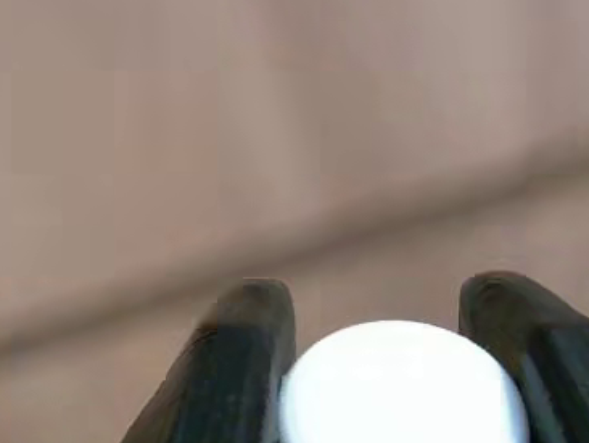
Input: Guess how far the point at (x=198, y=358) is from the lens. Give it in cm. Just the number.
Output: 7.0
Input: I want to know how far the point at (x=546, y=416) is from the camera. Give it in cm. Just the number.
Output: 6.4
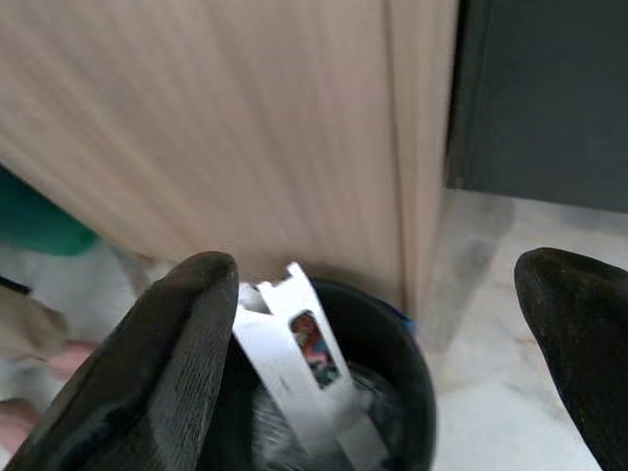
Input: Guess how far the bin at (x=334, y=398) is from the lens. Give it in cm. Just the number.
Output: 58.4
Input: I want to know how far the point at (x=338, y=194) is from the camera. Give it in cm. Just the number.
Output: 40.3
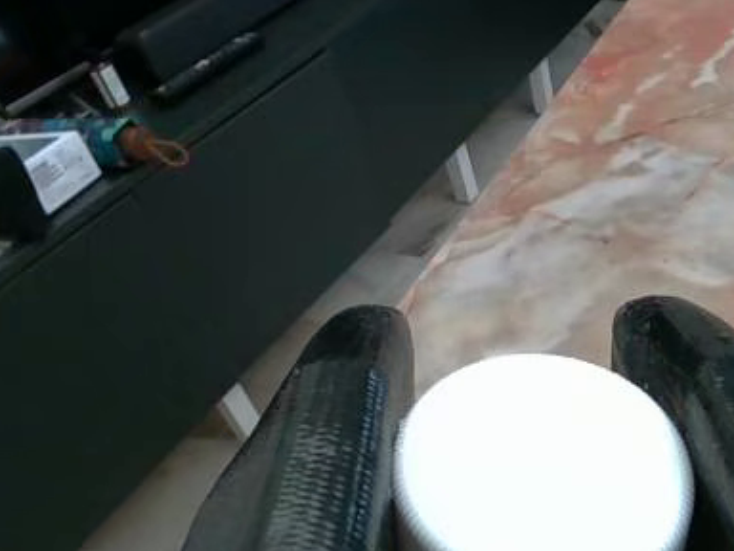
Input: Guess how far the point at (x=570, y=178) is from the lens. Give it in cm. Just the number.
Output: 35.7
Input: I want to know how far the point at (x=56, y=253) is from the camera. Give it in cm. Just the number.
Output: 87.0
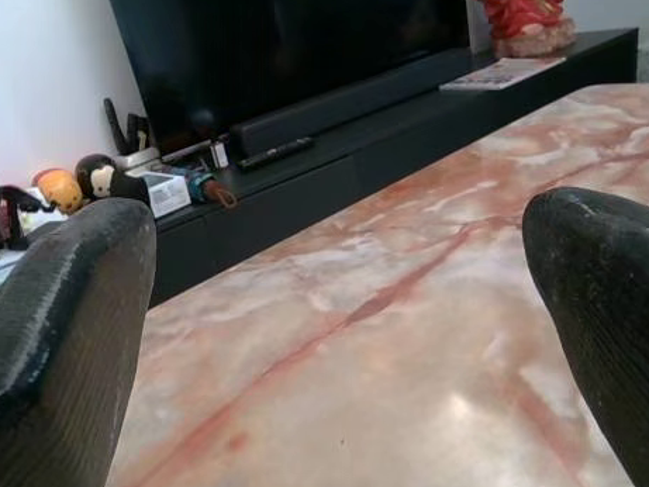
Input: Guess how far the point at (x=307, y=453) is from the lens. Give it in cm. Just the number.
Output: 26.7
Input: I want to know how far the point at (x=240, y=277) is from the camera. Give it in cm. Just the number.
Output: 45.5
